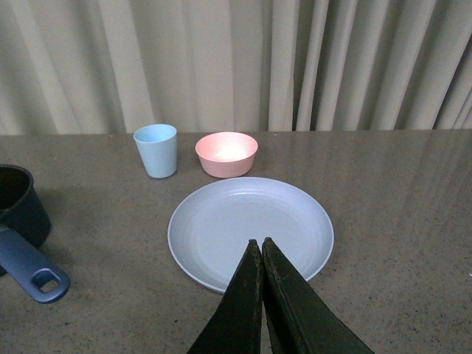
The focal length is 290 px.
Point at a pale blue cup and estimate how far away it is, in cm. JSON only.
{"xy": [163, 158], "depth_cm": 52.4}
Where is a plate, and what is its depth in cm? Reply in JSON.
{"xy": [215, 221], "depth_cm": 43.8}
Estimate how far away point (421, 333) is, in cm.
30.3
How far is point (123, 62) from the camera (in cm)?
61.4
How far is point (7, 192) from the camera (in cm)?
44.6
